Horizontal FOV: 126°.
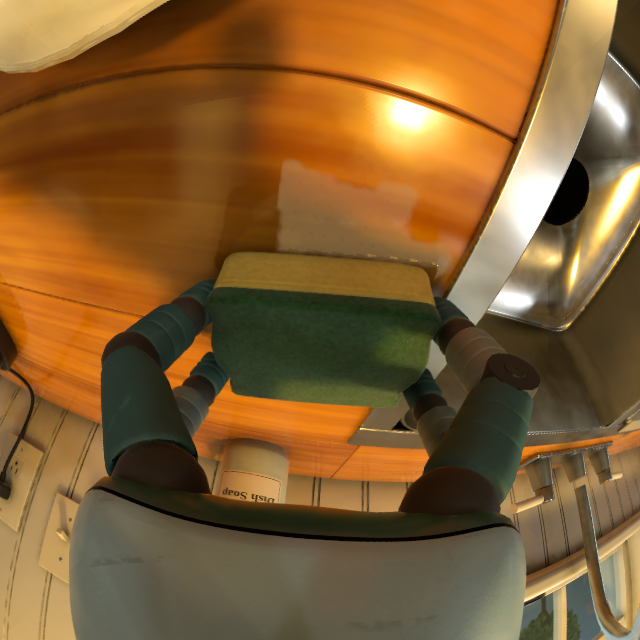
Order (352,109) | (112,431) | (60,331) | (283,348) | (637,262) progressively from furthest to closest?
(637,262) > (60,331) > (283,348) > (352,109) > (112,431)

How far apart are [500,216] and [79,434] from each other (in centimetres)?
50.4

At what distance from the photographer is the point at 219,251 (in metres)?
0.12

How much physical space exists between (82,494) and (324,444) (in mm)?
333

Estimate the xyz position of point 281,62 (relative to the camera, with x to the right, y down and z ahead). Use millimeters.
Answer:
(-12, -81, 66)

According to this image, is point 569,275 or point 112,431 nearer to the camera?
point 112,431

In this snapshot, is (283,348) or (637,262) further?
(637,262)

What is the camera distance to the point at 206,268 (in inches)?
4.91

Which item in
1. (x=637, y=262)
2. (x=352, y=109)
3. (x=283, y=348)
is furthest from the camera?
(x=637, y=262)

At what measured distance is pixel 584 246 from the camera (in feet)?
0.90

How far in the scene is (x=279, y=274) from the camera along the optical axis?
10.5 centimetres

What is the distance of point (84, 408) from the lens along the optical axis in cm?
28.4

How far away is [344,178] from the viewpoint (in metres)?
0.09

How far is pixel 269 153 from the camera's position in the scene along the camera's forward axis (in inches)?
3.49

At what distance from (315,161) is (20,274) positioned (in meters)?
0.22

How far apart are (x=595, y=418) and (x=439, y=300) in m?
0.40

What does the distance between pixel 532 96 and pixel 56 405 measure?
58.4cm

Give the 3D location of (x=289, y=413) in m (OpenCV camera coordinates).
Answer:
(-0.023, 0.072, 0.214)

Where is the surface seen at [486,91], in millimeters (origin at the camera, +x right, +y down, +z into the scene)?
(56, -76, 64)

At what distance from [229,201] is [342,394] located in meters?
0.10

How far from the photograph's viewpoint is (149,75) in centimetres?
6.4

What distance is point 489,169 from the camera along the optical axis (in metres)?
0.08
